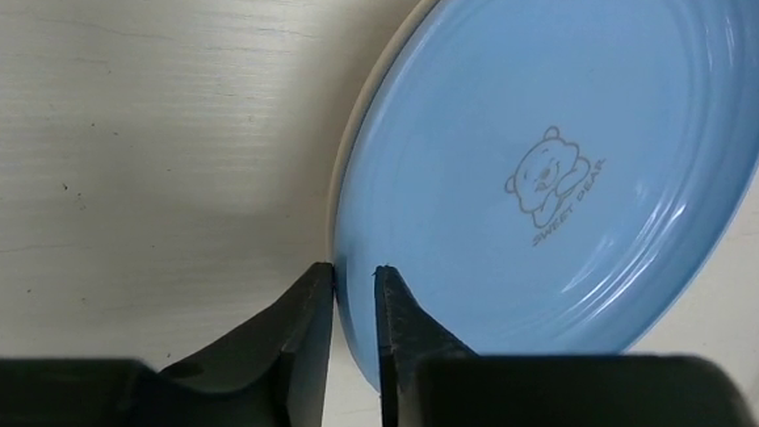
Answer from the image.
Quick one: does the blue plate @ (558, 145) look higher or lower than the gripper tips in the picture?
Higher

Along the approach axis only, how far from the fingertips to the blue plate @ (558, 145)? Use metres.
Roughly 0.063m

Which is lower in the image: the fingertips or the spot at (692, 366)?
The spot at (692, 366)

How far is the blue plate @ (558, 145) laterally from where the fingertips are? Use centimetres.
7.5cm right

